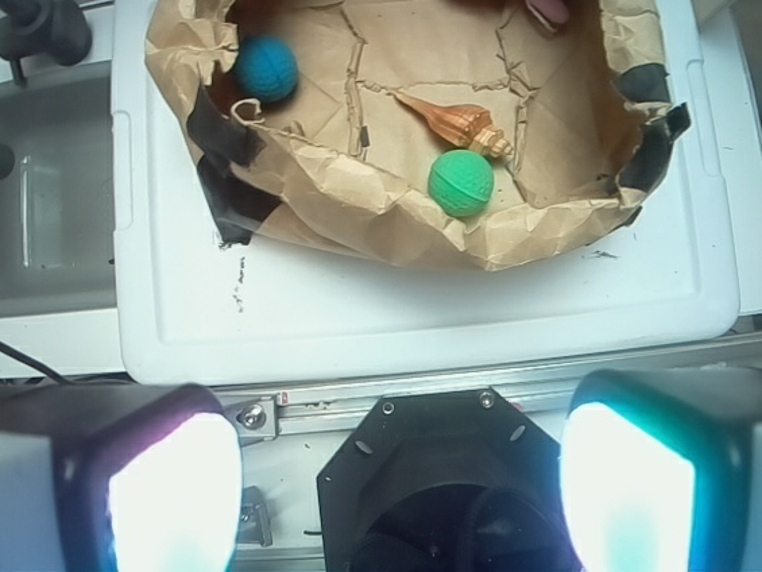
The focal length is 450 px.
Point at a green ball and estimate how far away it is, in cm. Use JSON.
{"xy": [460, 174], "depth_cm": 25.9}
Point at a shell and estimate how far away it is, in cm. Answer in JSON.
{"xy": [464, 126], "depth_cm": 27.1}
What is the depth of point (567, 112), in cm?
29.2
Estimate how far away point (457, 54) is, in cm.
30.2
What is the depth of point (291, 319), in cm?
29.1
